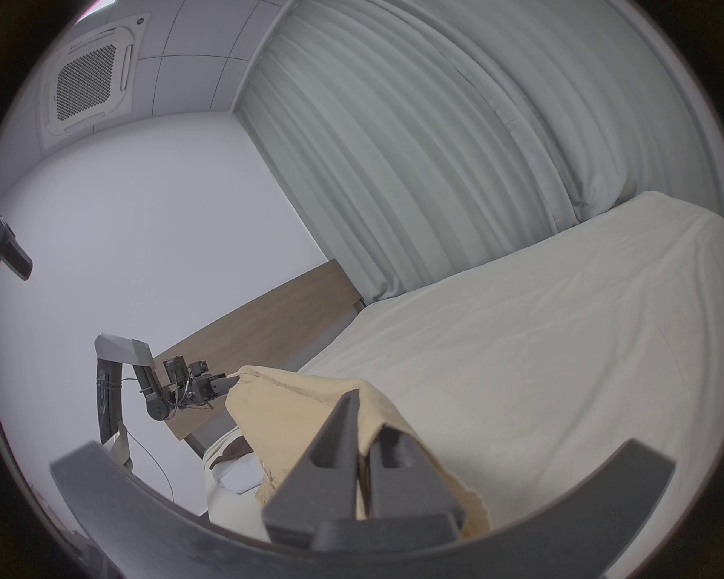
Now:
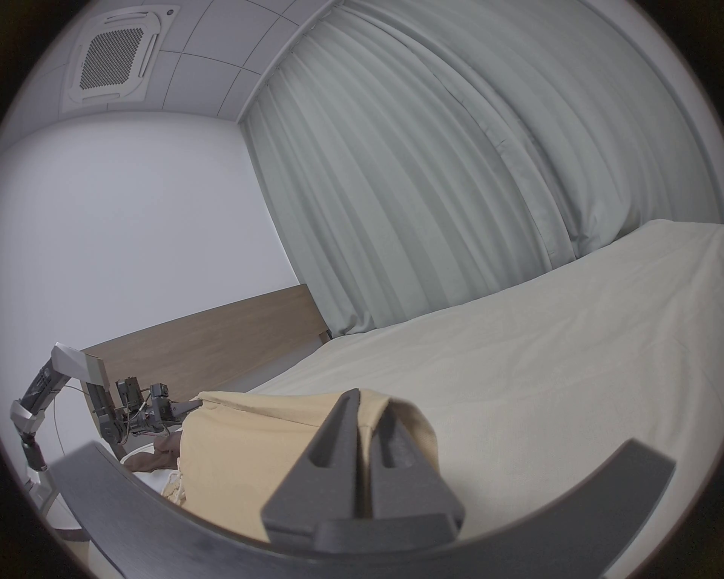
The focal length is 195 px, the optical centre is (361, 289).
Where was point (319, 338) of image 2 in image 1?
[354, 308]
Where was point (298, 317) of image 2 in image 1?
[334, 290]
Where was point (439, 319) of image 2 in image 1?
[464, 279]
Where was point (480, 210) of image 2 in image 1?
[493, 181]
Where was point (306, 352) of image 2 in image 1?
[345, 320]
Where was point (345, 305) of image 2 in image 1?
[375, 274]
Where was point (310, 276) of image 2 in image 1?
[339, 252]
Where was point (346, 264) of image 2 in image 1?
[372, 237]
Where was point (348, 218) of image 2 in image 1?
[370, 194]
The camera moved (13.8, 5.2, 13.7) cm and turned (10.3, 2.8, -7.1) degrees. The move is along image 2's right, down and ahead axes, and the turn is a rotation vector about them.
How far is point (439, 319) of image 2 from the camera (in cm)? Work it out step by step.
Match in image 1: (464, 279)
Lens distortion: too large to triangulate
Estimated depth ≈ 80.3 cm
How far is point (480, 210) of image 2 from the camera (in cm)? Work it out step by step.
Match in image 1: (493, 181)
Lens distortion: too large to triangulate
Estimated depth ≈ 75.4 cm
